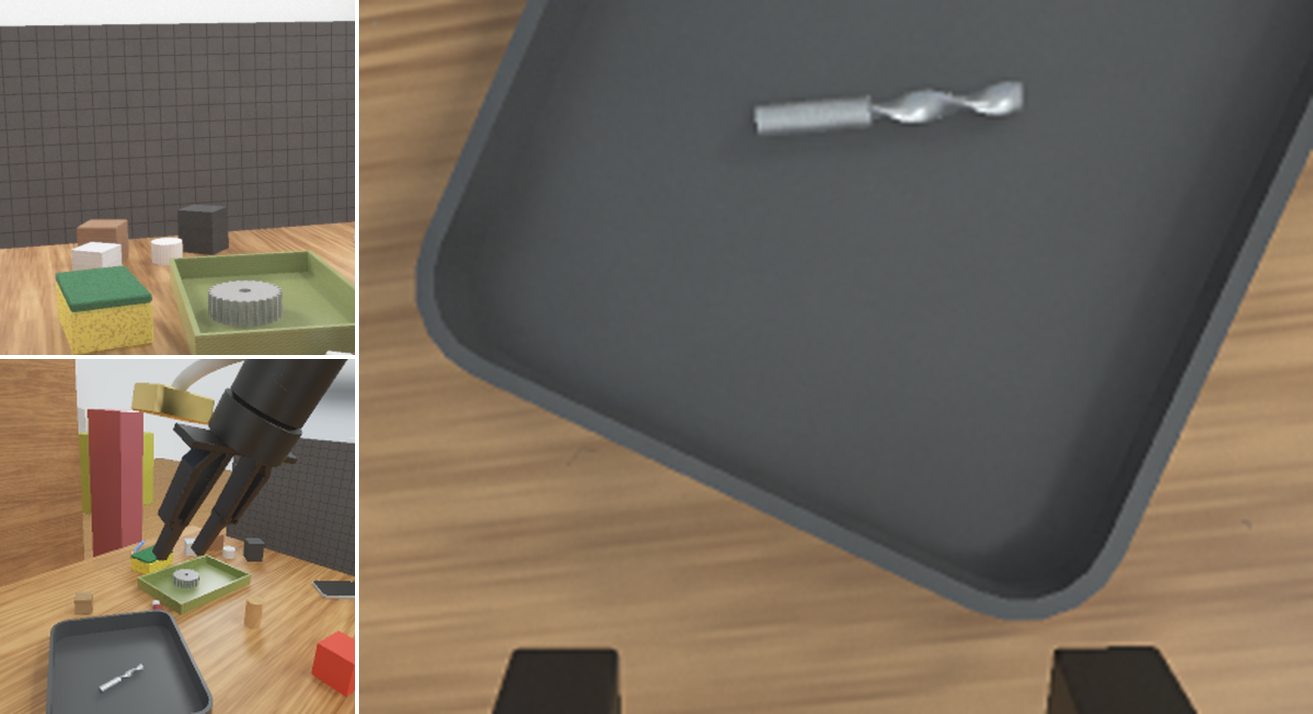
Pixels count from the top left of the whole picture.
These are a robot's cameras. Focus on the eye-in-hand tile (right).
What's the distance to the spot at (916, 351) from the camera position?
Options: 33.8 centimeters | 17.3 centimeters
33.8 centimeters
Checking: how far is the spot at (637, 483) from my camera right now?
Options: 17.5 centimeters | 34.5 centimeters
34.5 centimeters
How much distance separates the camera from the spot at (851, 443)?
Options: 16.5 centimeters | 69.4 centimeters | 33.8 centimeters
33.8 centimeters
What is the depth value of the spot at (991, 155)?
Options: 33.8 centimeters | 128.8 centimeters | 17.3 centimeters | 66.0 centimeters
33.8 centimeters
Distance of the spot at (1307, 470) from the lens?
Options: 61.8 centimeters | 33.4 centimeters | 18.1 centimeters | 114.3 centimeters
33.4 centimeters
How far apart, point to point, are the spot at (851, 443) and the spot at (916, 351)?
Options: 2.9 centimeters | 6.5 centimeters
2.9 centimeters
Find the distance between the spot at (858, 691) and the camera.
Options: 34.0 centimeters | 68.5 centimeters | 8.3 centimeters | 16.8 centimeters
34.0 centimeters
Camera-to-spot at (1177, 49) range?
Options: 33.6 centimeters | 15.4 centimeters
33.6 centimeters
